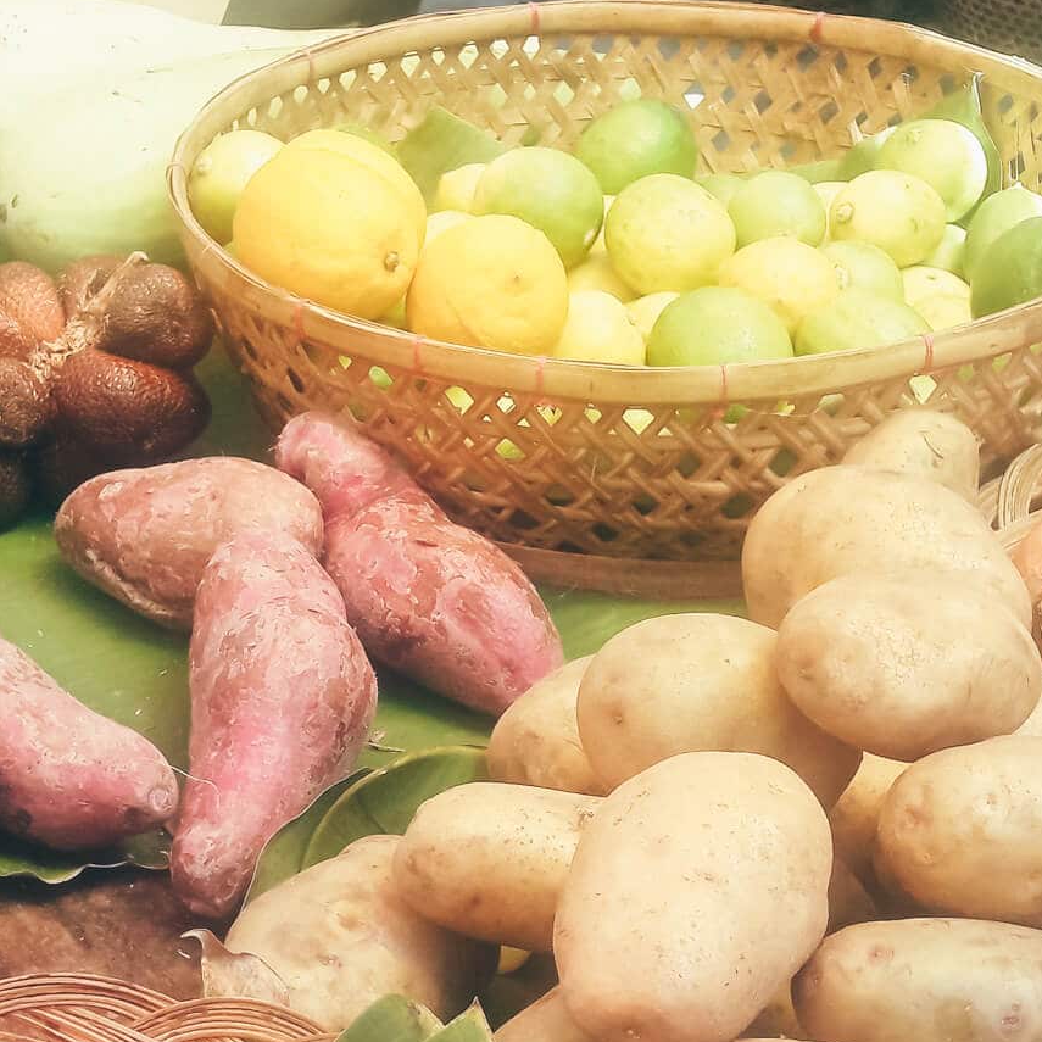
Depth reading at the spot at pixel column 77, row 224 in cm?
around 101.3 cm
So how far away from us is the spot at pixel column 614, row 244 in this picture in cm?
around 91.1 cm
Is the camera more than 100 cm away from the purple sweet potato at column 261, row 713? (Y/N)
N
Any idea how far the purple sweet potato at column 261, row 713 is from the woven bamboo basket at column 673, row 425 in cm?
around 18.5 cm
Would you say the woven bamboo basket at column 673, row 425 lies more than 200 cm from where the camera is? (Y/N)
N
Along the viewing direction, how far away is the spot at pixel column 402, row 668 in cm?
around 81.7 cm
